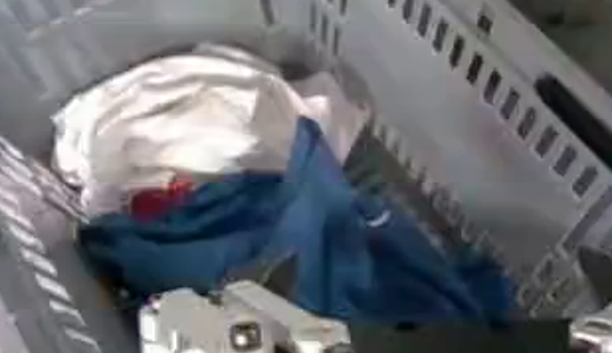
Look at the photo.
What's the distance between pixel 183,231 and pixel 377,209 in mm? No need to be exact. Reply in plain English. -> The vector from pixel 183,231 to pixel 377,209 has a length of 147 mm.
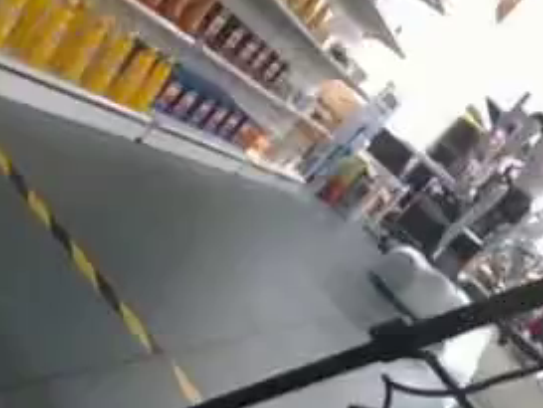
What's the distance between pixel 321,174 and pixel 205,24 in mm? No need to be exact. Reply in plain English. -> The vector from pixel 321,174 to pixel 205,24 has a length of 1964 mm.
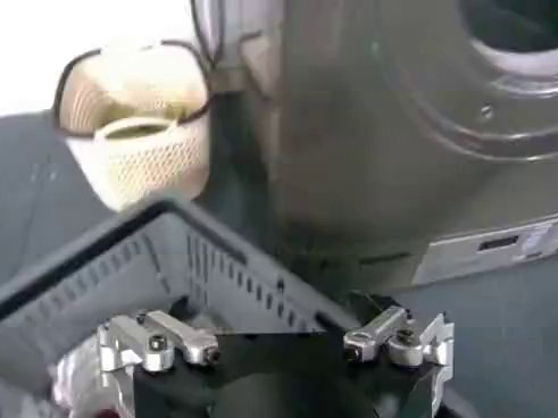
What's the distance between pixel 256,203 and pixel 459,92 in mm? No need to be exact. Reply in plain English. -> The vector from pixel 256,203 to pixel 459,92 has a length of 497 mm.
